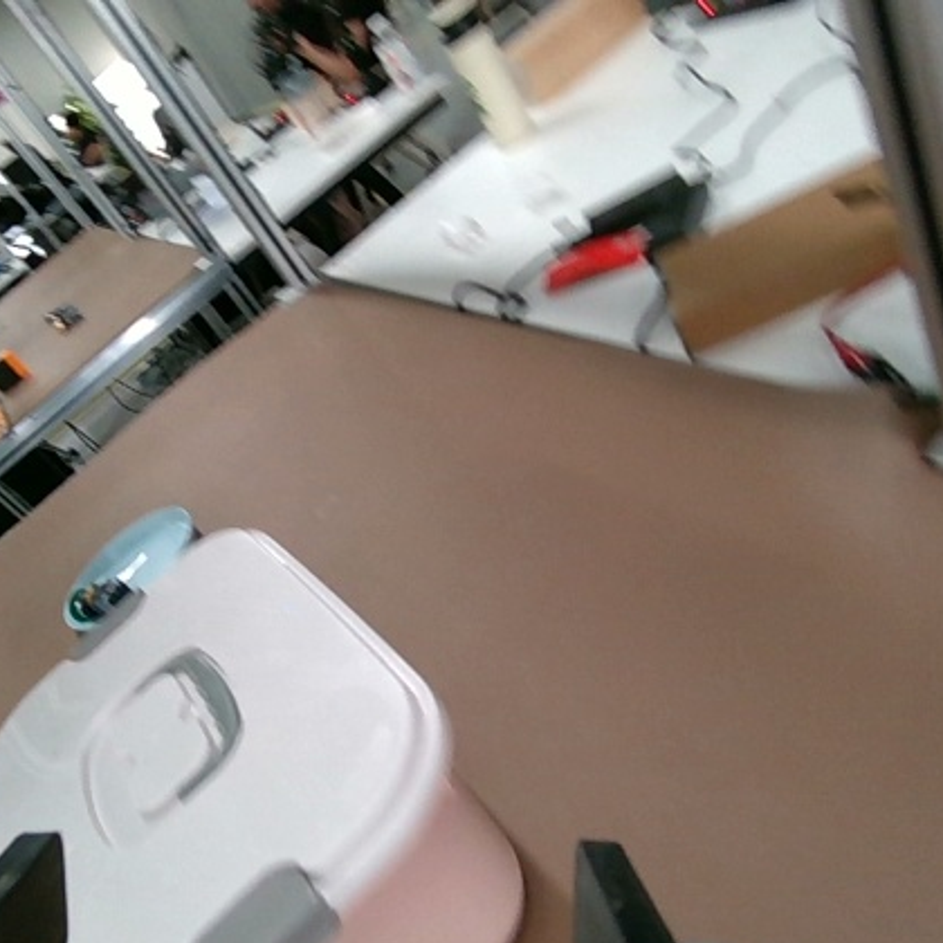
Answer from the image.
Along where the gripper points, the separation between its tips and the box seen at x=293, y=892 is 16.0 centimeters.
Compared with the fingertips, the box seen at x=293, y=892 sits off to the side by 2.3 centimeters to the left.
Viewed through the wrist-mounted camera, the box seen at x=293, y=892 is displaced vertically from the gripper's boresight by 9.4 centimeters down.
